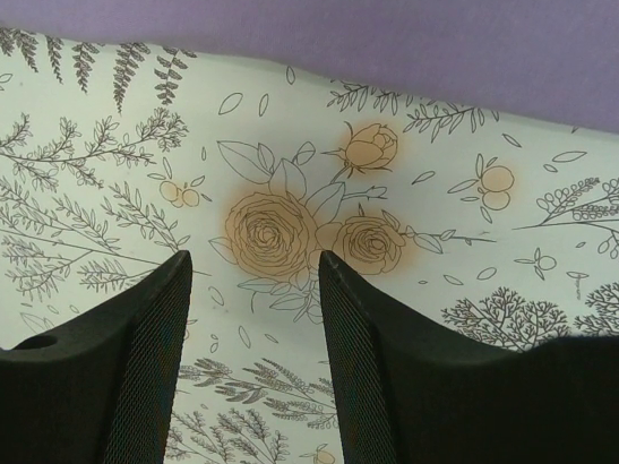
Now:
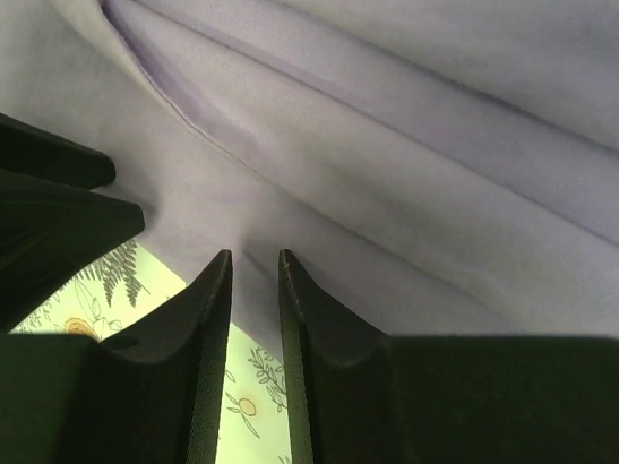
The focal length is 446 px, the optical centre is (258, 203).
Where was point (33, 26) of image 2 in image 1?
out of view
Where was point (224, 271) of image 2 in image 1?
on the gripper
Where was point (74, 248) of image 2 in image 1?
moved
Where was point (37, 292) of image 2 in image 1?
moved
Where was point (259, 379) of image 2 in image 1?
out of view
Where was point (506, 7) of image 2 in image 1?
out of view
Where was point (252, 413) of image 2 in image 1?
out of view
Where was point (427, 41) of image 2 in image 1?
out of view
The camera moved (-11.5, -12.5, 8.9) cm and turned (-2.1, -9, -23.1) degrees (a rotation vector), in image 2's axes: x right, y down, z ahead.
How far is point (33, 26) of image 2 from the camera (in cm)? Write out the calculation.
In image 1: out of view, so can't triangulate
Estimated depth: about 20.8 cm
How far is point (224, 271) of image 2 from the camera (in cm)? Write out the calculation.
In image 1: it moves with the camera, so can't triangulate
Estimated depth: about 12.6 cm
